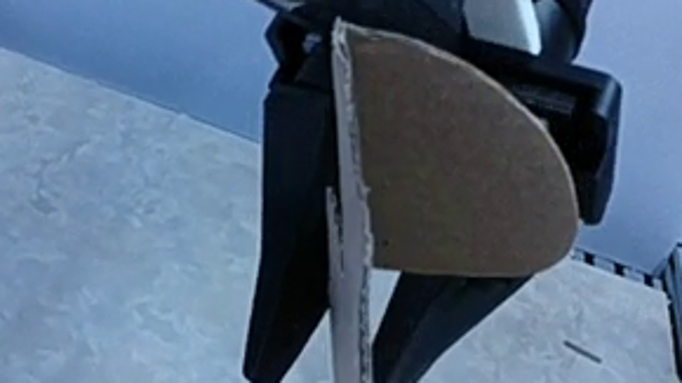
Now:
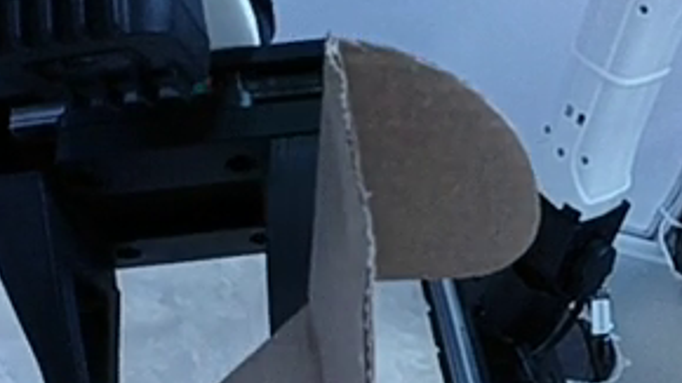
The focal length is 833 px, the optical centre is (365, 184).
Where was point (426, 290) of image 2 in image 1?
[679, 365]
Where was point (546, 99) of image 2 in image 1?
out of view
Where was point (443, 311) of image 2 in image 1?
out of view
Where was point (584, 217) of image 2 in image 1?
out of view
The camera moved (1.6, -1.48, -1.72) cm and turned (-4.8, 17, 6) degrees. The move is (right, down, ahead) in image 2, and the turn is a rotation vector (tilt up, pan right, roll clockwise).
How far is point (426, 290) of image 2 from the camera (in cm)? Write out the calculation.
In image 1: (679, 365)
Lens distortion: too large to triangulate
Depth by eye ≈ 66.9 cm
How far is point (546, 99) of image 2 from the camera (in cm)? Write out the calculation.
In image 1: out of view, so can't triangulate
Depth by eye ≈ 78.8 cm
